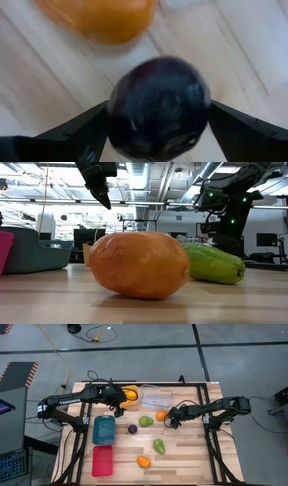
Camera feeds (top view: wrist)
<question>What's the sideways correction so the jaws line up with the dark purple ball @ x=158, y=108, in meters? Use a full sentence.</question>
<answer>The lateral offset of the dark purple ball @ x=158, y=108 from the gripper fingertips is 0.004 m to the left.</answer>
